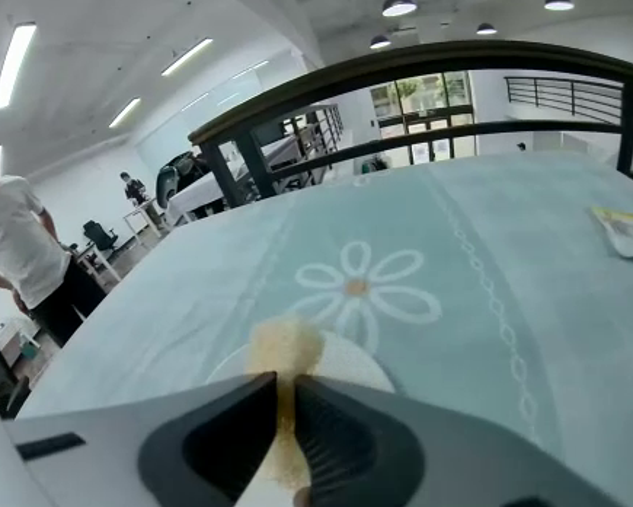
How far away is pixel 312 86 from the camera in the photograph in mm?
512

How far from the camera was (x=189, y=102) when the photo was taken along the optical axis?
13.112 ft

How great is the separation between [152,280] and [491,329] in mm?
541

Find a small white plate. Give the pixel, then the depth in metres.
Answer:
[354,362], 0.150 metres

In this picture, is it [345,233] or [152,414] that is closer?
[152,414]

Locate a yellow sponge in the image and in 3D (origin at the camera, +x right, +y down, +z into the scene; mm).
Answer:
(284, 347), at (-17, 50, 111)

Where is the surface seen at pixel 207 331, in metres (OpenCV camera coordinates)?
(-0.126, 0.090, 0.228)

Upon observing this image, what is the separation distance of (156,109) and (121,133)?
4.424 feet

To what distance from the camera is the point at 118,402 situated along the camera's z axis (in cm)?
16.4

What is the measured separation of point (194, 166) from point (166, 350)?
244.6cm

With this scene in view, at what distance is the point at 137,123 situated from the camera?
4.10m

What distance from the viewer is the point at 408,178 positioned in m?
0.41

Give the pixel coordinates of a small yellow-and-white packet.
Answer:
[629,230]

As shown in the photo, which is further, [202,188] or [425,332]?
[202,188]

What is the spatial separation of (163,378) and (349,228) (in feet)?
1.00

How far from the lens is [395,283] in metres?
0.21

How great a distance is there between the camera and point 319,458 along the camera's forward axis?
7.3cm

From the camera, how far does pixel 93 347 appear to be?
25.7 centimetres

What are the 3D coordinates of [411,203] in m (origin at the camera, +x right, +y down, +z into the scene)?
(0.145, -0.078, 0.328)

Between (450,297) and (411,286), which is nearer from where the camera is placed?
(450,297)

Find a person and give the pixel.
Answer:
(18,248)
